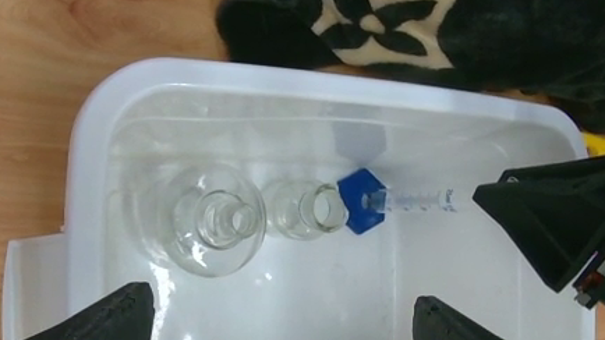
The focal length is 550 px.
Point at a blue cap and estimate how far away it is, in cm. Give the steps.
Location: (360, 184)
Edge pixels: (357, 170), (372, 228)
Apparent span = √((372 - 357)² + (228 - 170)²) = 60 px
Physical span ≈ 5.3 cm
Distance from the camera = focal length · physical span / apparent span = 550 · 5.3 / 60 = 48.6 cm
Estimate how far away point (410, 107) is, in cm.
29.1
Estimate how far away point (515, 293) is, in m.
0.406
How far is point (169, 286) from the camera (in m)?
0.410
